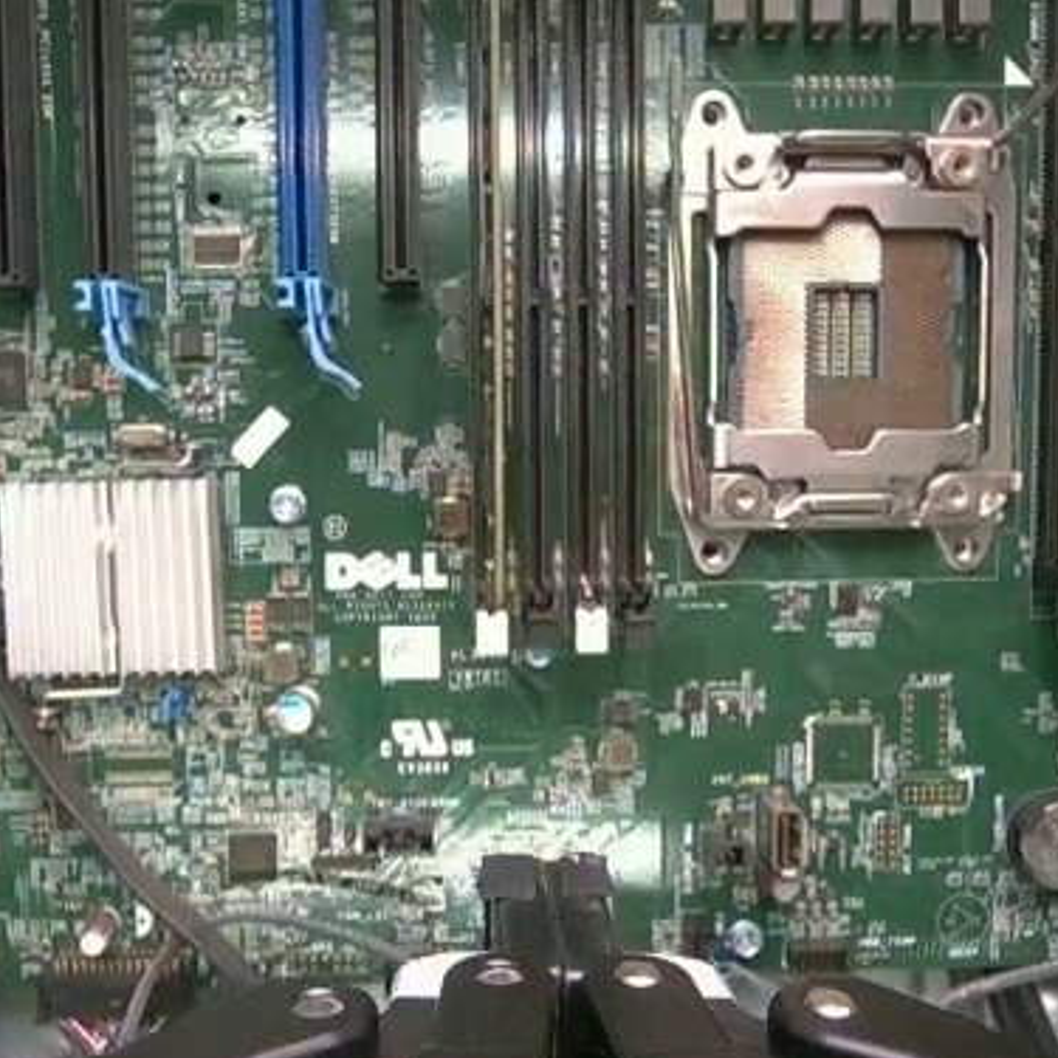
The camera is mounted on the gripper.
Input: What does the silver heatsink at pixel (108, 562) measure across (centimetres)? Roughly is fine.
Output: approximately 5 centimetres
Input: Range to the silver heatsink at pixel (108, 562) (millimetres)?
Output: approximately 235 millimetres
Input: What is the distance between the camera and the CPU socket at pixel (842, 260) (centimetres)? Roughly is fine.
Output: approximately 24 centimetres
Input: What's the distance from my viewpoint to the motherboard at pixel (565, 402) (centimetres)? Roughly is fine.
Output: approximately 24 centimetres
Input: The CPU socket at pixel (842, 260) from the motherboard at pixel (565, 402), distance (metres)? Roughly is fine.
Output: approximately 0.07 metres
